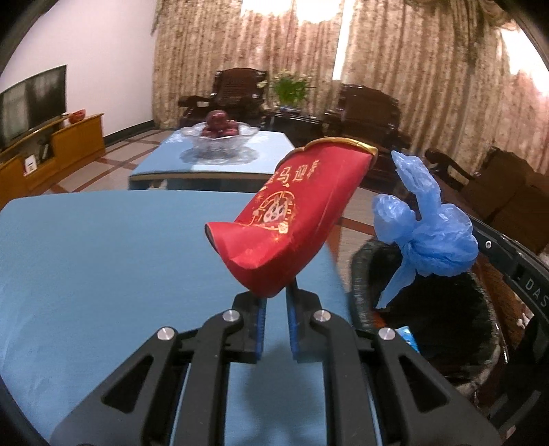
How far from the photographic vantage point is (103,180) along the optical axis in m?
1.472

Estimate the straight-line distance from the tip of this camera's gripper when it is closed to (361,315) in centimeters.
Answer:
15.9

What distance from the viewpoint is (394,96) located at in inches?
74.48

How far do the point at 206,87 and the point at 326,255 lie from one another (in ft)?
10.528

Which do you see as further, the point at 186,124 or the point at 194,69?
the point at 194,69

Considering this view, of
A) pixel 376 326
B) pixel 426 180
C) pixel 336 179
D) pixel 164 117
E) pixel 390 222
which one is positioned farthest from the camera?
pixel 164 117

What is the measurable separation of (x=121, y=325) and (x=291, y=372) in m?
0.214

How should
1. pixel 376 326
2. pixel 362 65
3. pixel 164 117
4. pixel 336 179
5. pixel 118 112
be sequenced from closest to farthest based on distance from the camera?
1. pixel 336 179
2. pixel 376 326
3. pixel 362 65
4. pixel 118 112
5. pixel 164 117

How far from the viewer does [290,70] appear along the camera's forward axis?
6.884 feet

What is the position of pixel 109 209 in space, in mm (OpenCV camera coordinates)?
(-379, -36, 368)

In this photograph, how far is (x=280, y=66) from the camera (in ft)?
6.867

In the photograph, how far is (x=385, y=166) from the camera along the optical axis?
5.569ft

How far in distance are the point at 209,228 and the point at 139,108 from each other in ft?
13.071

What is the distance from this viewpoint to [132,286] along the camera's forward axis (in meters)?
0.242

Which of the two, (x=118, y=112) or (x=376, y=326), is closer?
(x=376, y=326)

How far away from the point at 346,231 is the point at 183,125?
207.0 centimetres

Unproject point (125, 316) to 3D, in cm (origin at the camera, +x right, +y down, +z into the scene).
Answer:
(-19.6, 11.9, 20.3)

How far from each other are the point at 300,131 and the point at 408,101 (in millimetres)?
1458

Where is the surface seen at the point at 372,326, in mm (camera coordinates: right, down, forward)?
(115, 120, 212)

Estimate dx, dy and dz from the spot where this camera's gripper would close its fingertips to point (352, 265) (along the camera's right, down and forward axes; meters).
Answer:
(0.115, 0.026, 0.168)

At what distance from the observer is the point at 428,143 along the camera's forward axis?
201.8 centimetres

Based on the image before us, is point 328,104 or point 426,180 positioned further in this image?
point 328,104

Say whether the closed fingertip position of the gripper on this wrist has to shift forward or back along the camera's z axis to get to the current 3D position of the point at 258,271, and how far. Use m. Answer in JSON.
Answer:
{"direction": "back", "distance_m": 0.053}

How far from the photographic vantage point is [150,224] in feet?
1.157

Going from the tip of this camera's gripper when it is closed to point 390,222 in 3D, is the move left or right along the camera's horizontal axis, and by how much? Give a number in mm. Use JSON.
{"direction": "right", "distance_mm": 76}

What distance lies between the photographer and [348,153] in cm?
7.9

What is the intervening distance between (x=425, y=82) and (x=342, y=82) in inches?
43.19
